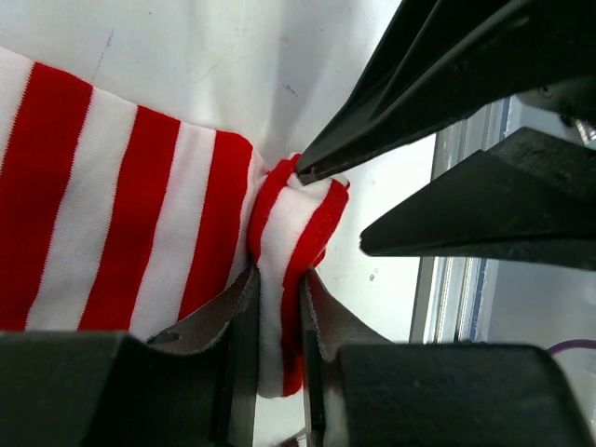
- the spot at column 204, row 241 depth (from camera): 0.13 m
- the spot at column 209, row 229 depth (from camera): 0.13 m
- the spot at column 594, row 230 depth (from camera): 0.09 m
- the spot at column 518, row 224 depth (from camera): 0.11 m
